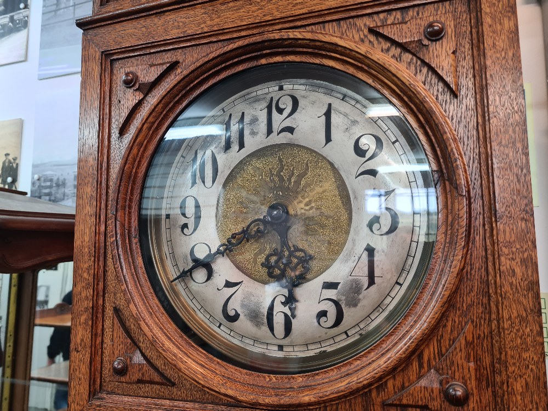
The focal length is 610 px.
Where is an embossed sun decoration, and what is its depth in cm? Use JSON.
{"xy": [300, 201], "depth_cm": 68.1}
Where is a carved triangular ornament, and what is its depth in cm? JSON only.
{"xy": [426, 46], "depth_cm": 64.4}
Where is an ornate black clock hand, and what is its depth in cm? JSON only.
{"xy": [286, 257], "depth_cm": 68.0}
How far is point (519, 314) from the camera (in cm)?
59.3
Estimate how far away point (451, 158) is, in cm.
62.5
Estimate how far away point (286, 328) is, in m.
0.673
